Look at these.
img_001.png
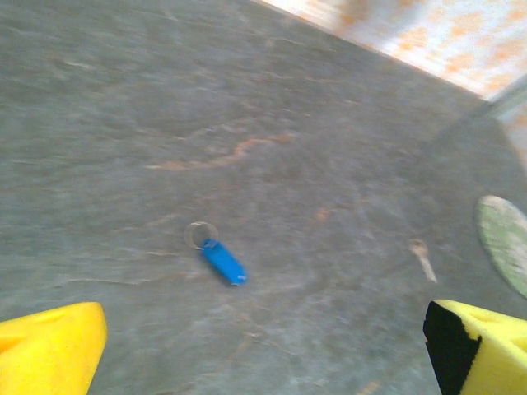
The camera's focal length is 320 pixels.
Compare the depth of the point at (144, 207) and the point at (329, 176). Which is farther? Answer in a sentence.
The farther one is the point at (329, 176).
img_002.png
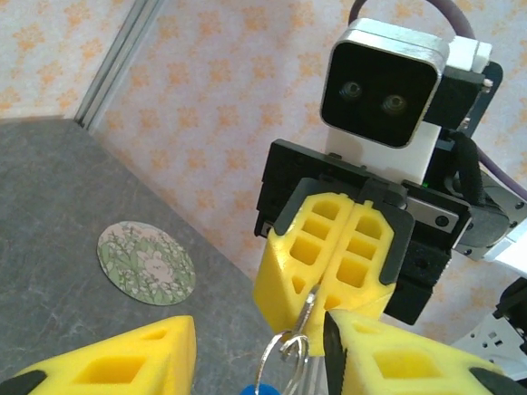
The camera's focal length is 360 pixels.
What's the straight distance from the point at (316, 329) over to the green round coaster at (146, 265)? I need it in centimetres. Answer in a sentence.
I'd say 53.0 centimeters.
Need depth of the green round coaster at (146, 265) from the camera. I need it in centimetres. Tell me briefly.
Depth: 59.7 centimeters.
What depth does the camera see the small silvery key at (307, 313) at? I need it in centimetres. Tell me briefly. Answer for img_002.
11.5 centimeters, roughly.
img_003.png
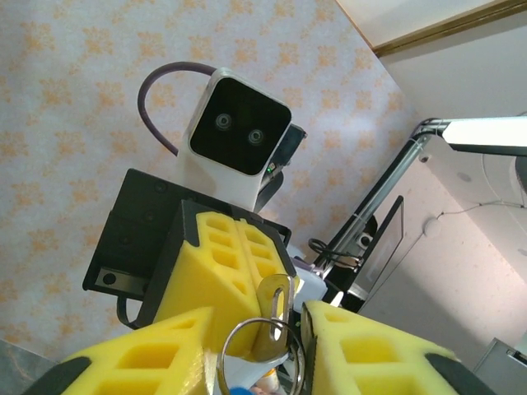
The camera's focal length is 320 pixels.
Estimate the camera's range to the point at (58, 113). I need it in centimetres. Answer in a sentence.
It's roughly 59.6 centimeters from the lens.
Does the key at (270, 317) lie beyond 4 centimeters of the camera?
Yes.
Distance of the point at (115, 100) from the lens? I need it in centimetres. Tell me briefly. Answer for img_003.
62.1 centimeters, roughly.
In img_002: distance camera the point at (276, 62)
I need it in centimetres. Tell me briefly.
Somewhere near 70.7 centimeters.
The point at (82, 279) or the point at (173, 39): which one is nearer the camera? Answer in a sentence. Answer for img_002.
It's the point at (82, 279).
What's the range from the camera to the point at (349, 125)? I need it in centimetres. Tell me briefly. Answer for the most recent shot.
Looks like 78.7 centimeters.
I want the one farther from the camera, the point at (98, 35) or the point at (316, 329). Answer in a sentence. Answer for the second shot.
The point at (98, 35) is further.
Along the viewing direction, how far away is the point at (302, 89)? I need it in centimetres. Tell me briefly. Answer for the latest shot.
Close to 73.1 centimeters.
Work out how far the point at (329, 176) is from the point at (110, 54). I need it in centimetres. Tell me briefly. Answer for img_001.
Best guess: 27.0 centimeters.
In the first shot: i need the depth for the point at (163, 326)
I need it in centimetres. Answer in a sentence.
I'd estimate 23.7 centimeters.
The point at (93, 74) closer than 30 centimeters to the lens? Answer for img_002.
No.
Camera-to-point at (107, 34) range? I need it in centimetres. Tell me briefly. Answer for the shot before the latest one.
Estimated at 71.9 centimeters.
